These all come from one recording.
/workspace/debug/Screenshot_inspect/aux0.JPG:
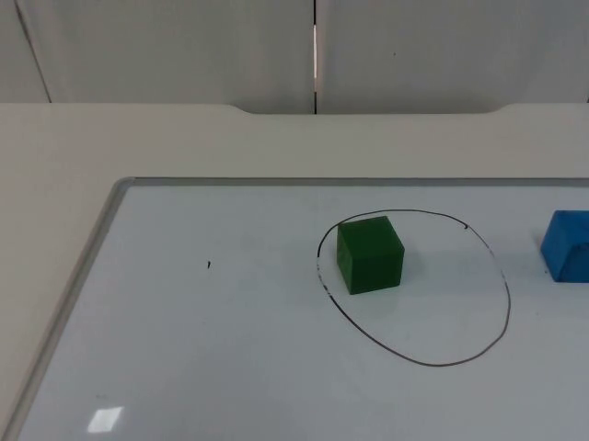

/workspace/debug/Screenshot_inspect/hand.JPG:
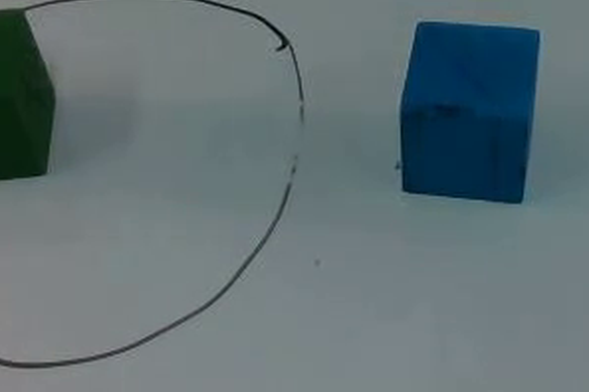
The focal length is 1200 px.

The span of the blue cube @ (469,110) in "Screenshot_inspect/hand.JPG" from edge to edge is two inches.
